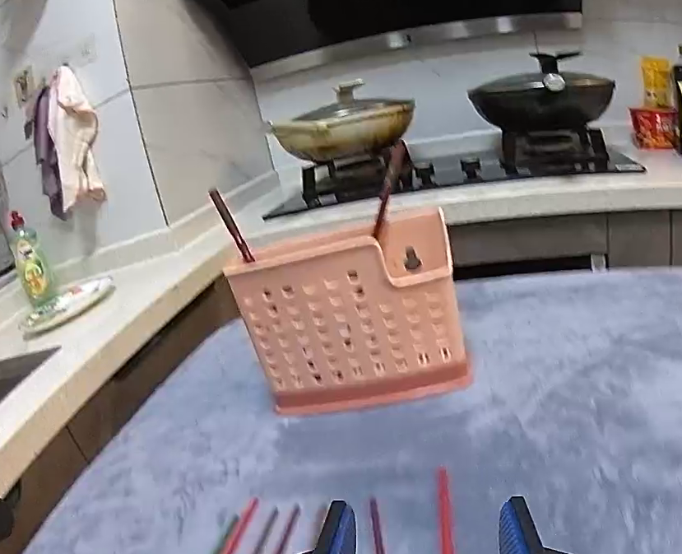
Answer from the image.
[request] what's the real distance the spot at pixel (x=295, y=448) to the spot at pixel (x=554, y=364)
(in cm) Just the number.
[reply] 23.7
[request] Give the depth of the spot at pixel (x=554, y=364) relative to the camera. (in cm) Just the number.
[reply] 41.5
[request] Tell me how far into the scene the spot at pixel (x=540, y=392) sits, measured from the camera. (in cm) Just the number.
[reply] 38.3
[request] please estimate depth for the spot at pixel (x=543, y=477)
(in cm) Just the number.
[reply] 29.6
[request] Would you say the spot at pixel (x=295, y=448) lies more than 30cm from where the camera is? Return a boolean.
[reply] true
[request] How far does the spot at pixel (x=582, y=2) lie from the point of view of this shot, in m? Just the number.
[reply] 1.125
